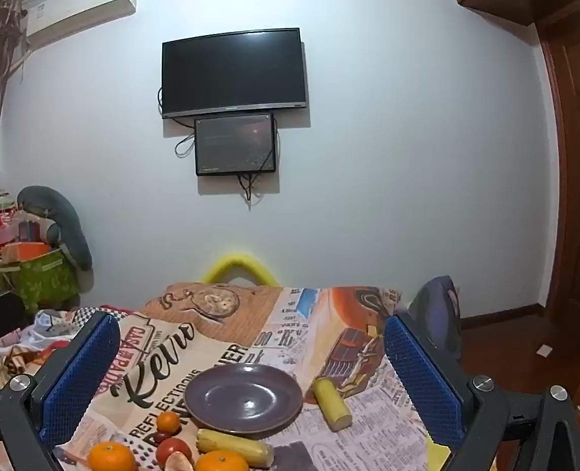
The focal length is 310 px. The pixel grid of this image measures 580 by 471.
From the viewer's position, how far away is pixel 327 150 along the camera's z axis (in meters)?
1.523

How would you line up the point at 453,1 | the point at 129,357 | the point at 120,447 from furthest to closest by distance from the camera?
the point at 453,1, the point at 129,357, the point at 120,447

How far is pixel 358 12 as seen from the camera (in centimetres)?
138.5

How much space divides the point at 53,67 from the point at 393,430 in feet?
7.770

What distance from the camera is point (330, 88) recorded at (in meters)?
1.467

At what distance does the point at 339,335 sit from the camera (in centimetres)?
66.7

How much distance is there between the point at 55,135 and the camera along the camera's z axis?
145.2 cm

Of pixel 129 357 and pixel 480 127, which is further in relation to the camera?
pixel 480 127

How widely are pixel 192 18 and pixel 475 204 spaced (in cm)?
189.5

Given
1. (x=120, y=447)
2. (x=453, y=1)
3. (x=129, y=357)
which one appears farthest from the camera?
(x=453, y=1)

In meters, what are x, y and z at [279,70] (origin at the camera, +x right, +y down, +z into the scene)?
(-0.033, -0.801, 1.383)

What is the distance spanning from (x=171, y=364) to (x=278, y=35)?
4.914 ft

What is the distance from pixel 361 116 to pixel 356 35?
18.33 inches

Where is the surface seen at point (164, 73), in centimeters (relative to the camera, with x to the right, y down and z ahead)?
(-62.0, -83.3, 136.1)

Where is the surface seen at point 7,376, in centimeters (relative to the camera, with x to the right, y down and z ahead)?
(-64.7, 34.7, 45.7)

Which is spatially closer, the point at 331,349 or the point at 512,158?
the point at 331,349

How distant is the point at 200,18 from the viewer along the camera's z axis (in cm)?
136.9

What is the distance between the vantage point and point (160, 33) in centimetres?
137.7

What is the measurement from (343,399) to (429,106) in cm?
155.1

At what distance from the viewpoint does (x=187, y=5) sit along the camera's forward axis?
1.349 metres

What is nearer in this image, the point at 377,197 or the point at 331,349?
the point at 331,349

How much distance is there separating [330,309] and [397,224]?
3.201 ft

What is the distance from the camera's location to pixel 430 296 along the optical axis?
58.71 inches
